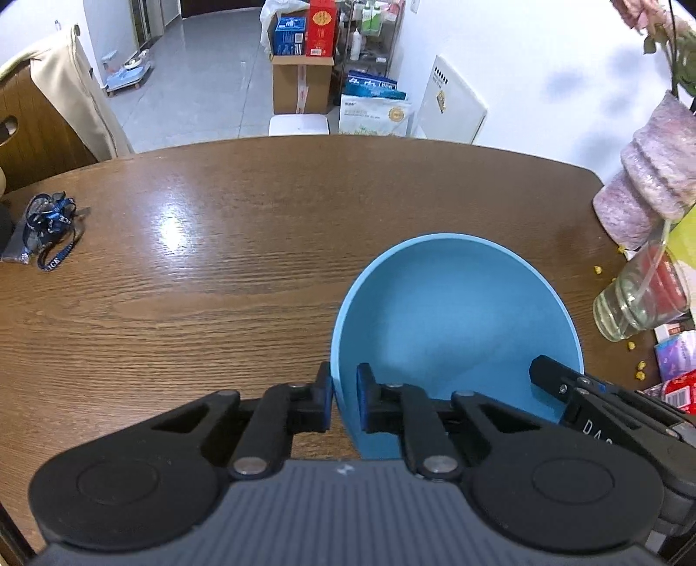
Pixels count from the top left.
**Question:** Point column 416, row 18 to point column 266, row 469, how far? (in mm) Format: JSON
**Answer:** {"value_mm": 1700}

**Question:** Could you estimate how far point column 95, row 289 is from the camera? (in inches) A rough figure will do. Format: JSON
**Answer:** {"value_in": 10}

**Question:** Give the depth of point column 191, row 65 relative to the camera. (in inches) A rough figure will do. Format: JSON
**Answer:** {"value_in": 78}

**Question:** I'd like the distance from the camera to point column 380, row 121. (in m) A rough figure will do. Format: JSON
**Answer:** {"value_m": 1.32}

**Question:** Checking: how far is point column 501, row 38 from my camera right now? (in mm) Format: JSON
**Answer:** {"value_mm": 636}

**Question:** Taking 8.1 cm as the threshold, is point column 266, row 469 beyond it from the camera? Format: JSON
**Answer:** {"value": false}

